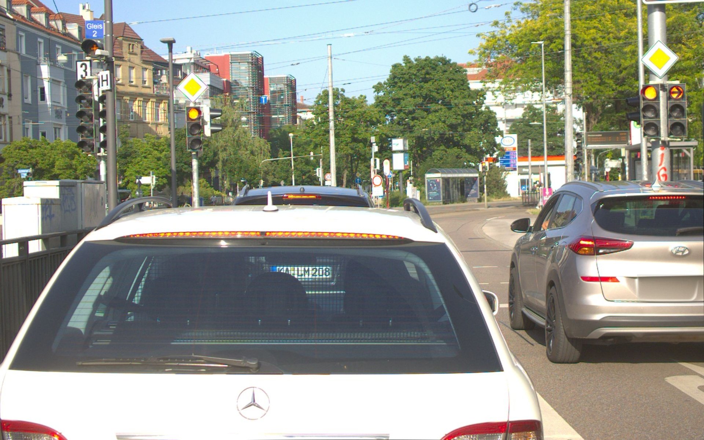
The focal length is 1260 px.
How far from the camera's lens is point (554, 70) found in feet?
224

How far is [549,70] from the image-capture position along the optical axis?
6816 centimetres

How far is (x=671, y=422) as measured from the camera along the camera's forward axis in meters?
8.58

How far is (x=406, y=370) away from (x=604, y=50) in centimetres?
6590

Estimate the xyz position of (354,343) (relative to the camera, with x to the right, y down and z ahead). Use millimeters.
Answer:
(14, 395, 3914)

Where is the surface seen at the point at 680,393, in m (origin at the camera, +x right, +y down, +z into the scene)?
(2.55, 1.37, 9.70)

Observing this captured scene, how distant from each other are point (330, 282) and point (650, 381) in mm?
7344

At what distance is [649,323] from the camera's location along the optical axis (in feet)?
34.1

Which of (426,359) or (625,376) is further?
(625,376)

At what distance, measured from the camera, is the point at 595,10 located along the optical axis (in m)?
68.6

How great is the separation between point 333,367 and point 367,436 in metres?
0.23

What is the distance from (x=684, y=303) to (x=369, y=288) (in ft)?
24.0

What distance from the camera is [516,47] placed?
236 ft

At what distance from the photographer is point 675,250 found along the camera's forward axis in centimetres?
1036

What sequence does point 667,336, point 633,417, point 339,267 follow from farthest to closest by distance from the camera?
point 667,336 → point 633,417 → point 339,267

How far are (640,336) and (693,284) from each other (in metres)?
0.61

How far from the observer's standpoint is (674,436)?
8.09 meters

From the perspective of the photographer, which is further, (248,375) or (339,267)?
(339,267)

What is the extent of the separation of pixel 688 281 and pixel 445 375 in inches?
297

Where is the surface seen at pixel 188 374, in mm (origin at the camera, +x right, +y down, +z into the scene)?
(-430, 423, 3357)

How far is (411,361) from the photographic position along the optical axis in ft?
11.6

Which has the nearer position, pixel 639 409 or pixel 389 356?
pixel 389 356

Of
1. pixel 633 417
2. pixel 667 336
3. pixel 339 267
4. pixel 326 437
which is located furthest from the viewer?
pixel 667 336
